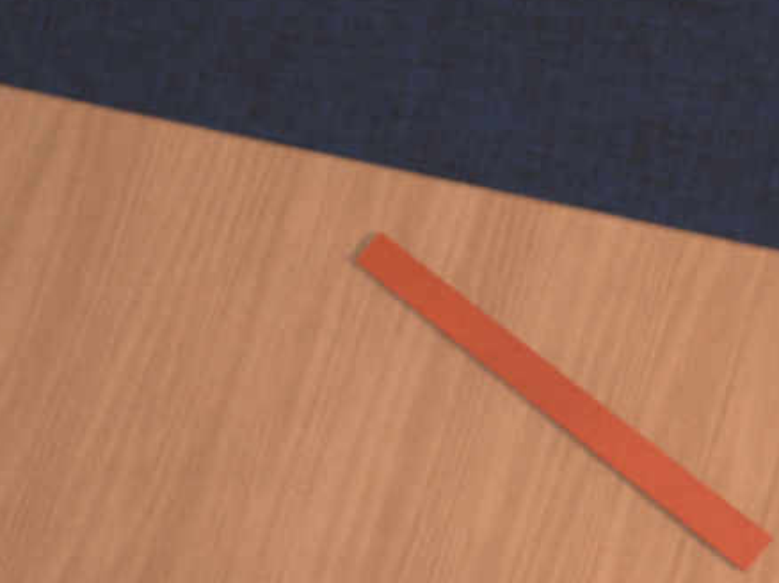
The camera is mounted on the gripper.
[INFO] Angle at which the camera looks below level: 70 deg
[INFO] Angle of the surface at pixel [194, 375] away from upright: 90 deg
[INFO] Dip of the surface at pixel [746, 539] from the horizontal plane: 0 deg
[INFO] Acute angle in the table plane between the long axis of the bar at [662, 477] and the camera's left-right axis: 41 deg
